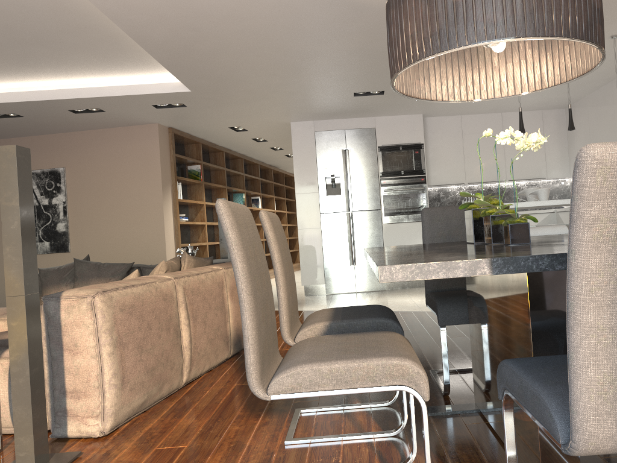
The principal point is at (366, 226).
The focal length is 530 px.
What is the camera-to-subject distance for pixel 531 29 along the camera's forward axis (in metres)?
1.66

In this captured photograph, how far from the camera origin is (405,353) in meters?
1.55

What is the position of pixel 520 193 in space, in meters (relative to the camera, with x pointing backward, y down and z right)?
(-4.75, -0.29, 1.38)

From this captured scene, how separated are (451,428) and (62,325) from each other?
1.77 meters

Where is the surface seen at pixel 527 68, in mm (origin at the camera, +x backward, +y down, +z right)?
(-2014, -599, 611)

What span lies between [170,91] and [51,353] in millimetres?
3960

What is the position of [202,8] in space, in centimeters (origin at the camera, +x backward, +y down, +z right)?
(-374, -154, -116)

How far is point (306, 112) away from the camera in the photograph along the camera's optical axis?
23.2 ft

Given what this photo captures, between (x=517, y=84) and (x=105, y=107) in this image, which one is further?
(x=105, y=107)

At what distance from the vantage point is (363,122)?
7.63 metres

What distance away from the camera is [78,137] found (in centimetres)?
727

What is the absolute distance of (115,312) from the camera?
248 cm

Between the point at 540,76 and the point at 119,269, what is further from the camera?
the point at 119,269

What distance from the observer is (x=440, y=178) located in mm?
7901

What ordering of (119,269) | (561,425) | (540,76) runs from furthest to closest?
1. (119,269)
2. (540,76)
3. (561,425)

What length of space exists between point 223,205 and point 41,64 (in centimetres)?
482

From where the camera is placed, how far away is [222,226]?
149cm

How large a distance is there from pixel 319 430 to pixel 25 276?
1.33 meters

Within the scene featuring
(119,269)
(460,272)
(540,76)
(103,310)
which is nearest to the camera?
(460,272)

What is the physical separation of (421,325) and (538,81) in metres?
2.84

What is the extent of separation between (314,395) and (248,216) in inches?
24.3

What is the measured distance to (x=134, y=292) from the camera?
2661 millimetres

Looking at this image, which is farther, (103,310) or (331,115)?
(331,115)
